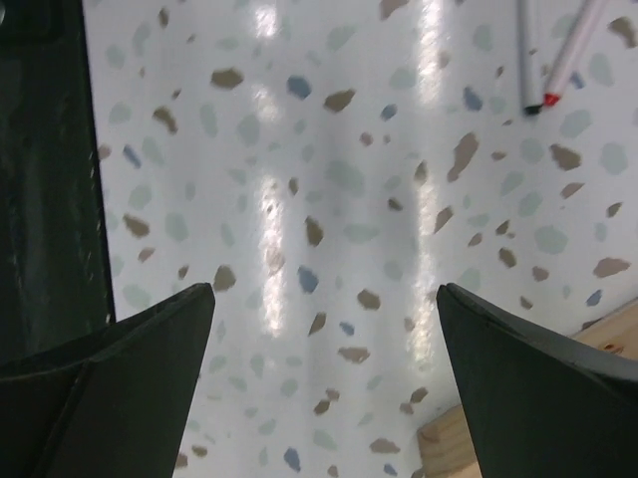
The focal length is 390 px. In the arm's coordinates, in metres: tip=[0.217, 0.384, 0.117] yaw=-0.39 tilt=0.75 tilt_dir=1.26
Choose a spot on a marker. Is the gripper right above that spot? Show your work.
Marker: pixel (572, 50)
Spot straight below the gripper: (336, 251)
Gap right in the image ≈ 0.135 m
Gap up in the image ≈ 0.118 m
Image right, in the arm's axes = (cos(yaw), sin(yaw)) = (cos(-0.39), sin(-0.39)) = (0.925, -0.380)
Image up, in the arm's axes = (-sin(yaw), cos(yaw)) = (0.380, 0.925)
Move = gap right × image right + gap up × image up = 0.135 × (0.925, -0.380) + 0.118 × (0.380, 0.925) = (0.170, 0.058) m
Goal = tip + move = (0.217, 0.384) + (0.170, 0.058) = (0.387, 0.442) m
Length of the move = √(0.170² + 0.058²) = 0.180 m
Lined up (within 0.02 m)? 0.180 ≥ 0.02, so no
